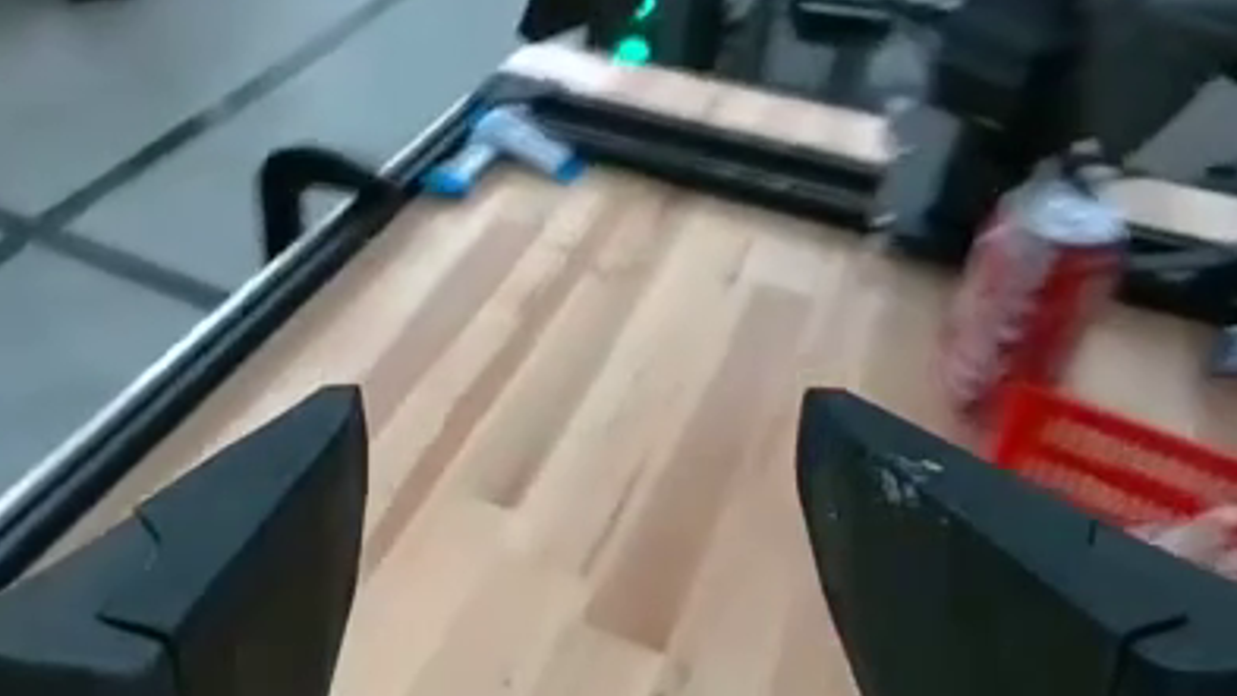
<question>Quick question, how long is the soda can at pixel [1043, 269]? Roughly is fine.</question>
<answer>That's around 131 mm.</answer>
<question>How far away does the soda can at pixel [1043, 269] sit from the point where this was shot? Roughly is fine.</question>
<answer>495 mm from the camera.</answer>
